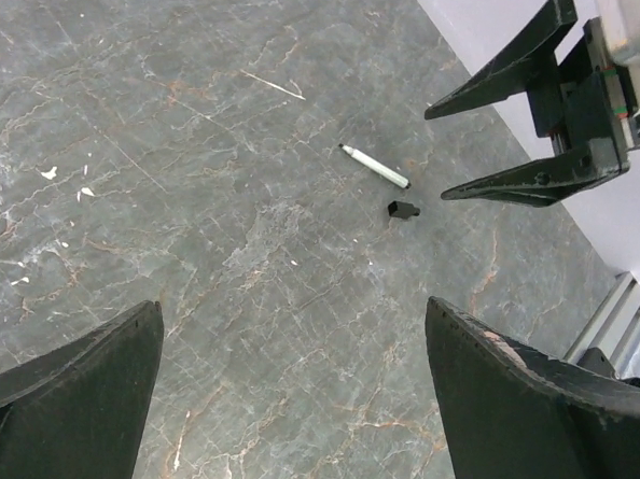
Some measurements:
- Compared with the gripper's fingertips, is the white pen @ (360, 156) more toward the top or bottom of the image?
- Top
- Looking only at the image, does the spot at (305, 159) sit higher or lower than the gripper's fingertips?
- Higher
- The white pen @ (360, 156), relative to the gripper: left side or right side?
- Right
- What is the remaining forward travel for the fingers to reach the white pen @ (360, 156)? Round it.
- ~28 cm
